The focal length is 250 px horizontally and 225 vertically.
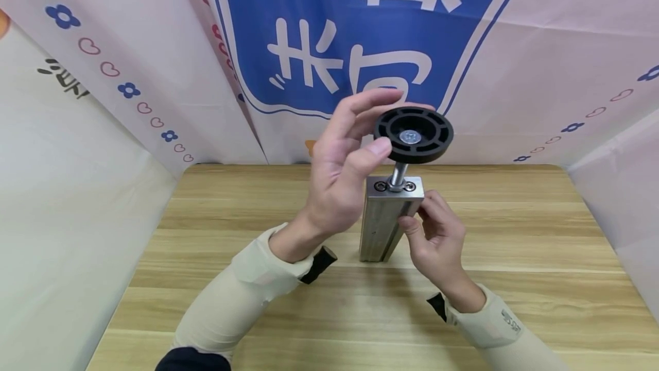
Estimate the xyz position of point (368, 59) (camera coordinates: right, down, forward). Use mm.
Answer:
(45, -205, 362)

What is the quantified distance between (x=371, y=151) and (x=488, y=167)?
59.7 centimetres

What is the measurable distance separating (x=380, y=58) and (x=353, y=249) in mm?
410

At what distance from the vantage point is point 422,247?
29.5 cm

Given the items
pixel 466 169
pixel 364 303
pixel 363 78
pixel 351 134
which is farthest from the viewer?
pixel 466 169

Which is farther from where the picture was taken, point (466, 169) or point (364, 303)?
point (466, 169)

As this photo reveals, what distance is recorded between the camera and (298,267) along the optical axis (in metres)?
0.243

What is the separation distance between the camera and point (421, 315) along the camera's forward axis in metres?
0.463

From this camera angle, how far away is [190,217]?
59.8 centimetres

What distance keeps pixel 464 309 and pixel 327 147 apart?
0.954ft

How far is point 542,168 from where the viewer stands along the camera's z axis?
0.635 metres

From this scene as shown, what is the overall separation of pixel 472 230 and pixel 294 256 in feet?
1.509

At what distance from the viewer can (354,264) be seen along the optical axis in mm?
521

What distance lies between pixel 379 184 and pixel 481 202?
44.6 cm

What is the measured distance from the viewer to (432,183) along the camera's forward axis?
62.8cm

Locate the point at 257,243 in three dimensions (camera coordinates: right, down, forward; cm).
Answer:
(-7.7, 6.1, 23.8)

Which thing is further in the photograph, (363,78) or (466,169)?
(466,169)

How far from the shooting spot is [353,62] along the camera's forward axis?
36.2cm

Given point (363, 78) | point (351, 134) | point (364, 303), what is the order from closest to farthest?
point (351, 134), point (363, 78), point (364, 303)

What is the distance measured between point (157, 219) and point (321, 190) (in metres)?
0.591

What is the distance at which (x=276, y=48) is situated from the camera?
40.4 centimetres

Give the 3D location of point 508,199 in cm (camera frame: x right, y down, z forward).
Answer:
(41.2, 3.5, 59.7)

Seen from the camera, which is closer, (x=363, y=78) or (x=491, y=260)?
(x=363, y=78)
